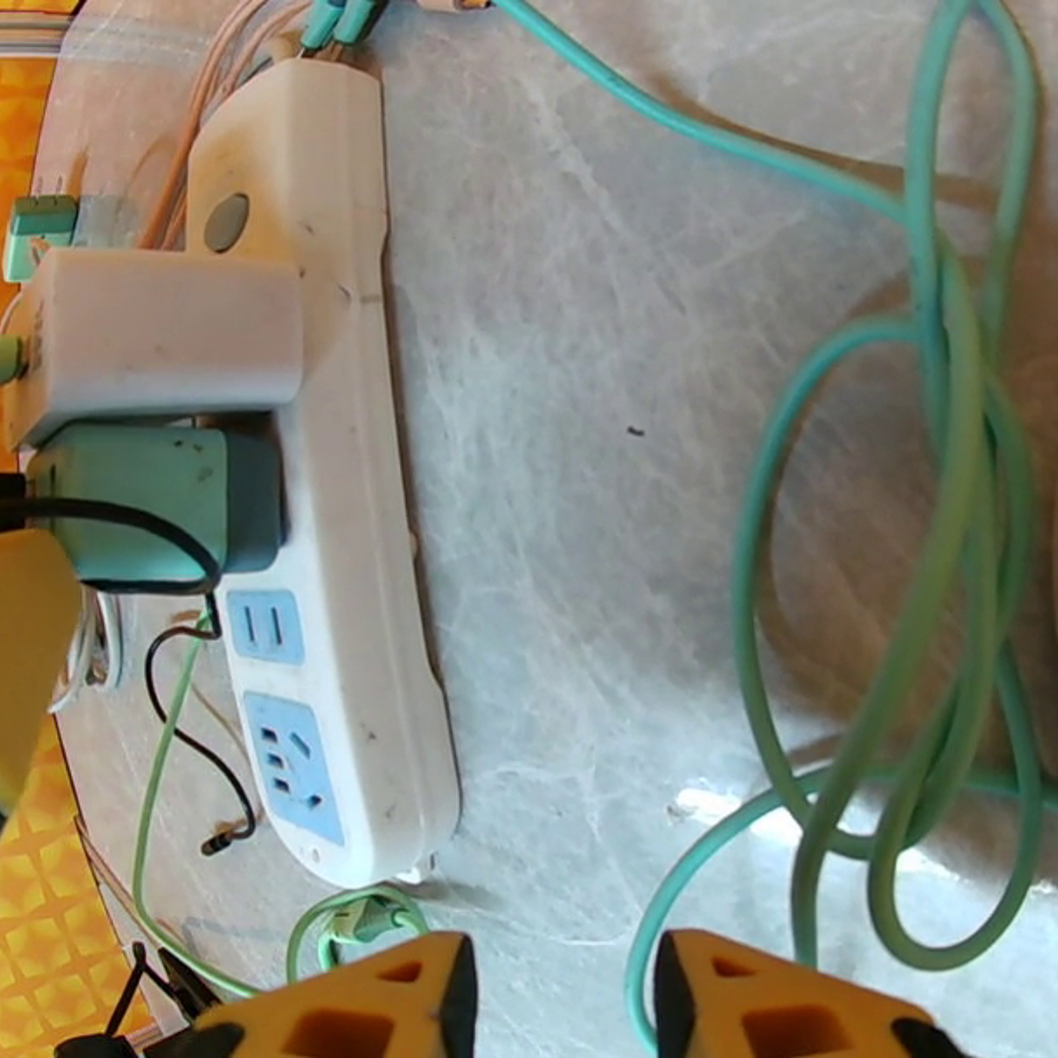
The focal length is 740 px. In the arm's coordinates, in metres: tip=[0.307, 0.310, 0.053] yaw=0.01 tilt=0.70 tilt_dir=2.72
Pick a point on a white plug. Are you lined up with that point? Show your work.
White plug: at (131, 333)
Spot straight below the gripper: (710, 817)
Error right in the image ≈ -0.072 m
Error up in the image ≈ 0.084 m
Image right, in the arm's axes = (cos(yaw), sin(yaw)) = (cos(0.01), sin(0.01)) = (1.000, 0.010)
Image up, in the arm's axes = (-sin(yaw), cos(yaw)) = (-0.010, 1.000)
Move = error right × image right + error up × image up = -0.072 × (1.000, 0.010) + 0.084 × (-0.010, 1.000) = (-0.073, 0.083) m
New position = tip + move = (0.307, 0.310) + (-0.073, 0.083) = (0.234, 0.393) m
Distance to move = √((-0.073)² + 0.083²) = 0.111 m
Lined up (within 0.02 m)? 0.111 ≥ 0.02, so no
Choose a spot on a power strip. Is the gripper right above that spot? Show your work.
Power strip: at (338, 696)
Spot straight below the gripper: (710, 817)
Error right in the image ≈ -0.071 m
Error up in the image ≈ 0.013 m
Image right, in the arm's axes = (cos(yaw), sin(yaw)) = (cos(0.01), sin(0.01)) = (1.000, 0.010)
Image up, in the arm's axes = (-sin(yaw), cos(yaw)) = (-0.010, 1.000)
Move = error right × image right + error up × image up = -0.071 × (1.000, 0.010) + 0.013 × (-0.010, 1.000) = (-0.071, 0.012) m
New position = tip + move = (0.307, 0.310) + (-0.071, 0.012) = (0.236, 0.322) m
Distance to move = √((-0.071)² + 0.012²) = 0.072 m
Lined up (within 0.02 m)? 0.072 ≥ 0.02, so no
